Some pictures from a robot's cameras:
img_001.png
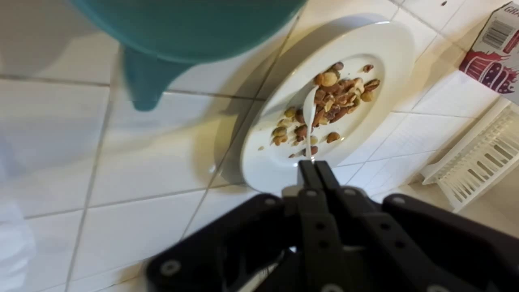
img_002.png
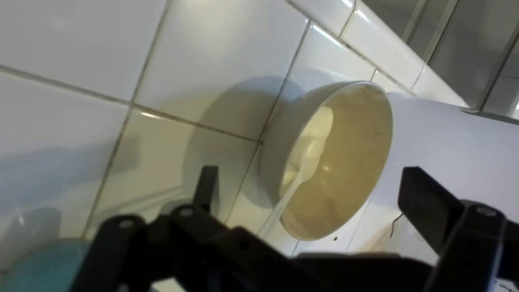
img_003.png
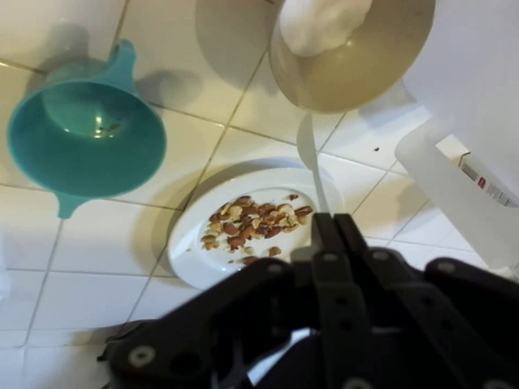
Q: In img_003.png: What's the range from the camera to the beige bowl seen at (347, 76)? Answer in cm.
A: Depth: 32.8 centimeters.
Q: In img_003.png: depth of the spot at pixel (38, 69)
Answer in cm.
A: It's about 28.6 centimeters away.
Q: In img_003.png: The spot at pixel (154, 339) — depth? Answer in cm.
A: I'd estimate 9.0 centimeters.
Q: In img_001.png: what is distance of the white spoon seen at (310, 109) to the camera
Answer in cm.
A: The depth is 27.4 centimeters.
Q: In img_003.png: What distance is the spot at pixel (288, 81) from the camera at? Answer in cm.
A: The camera is 29.0 centimeters from the spot at pixel (288, 81).
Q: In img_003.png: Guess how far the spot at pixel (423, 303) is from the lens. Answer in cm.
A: I'd estimate 9.6 centimeters.
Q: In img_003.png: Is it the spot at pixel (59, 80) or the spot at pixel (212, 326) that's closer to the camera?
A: The nearer one is the spot at pixel (212, 326).
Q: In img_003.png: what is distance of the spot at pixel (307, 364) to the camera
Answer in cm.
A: It's about 8.5 centimeters away.
